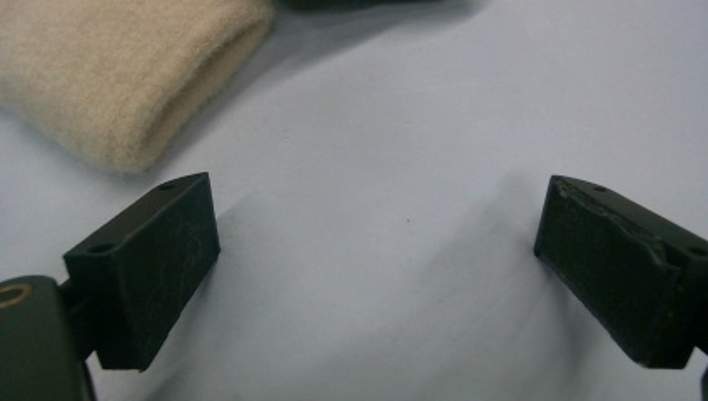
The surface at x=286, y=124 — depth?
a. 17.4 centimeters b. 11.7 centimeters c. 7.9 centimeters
b.
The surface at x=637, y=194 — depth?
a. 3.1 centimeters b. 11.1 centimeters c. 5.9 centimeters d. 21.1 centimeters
b.
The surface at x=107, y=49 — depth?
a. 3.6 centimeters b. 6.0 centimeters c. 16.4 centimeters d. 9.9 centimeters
d.
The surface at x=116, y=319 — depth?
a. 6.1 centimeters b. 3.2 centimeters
a.
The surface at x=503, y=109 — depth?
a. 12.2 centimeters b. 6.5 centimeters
a.
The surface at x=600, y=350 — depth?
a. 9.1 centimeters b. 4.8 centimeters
a.
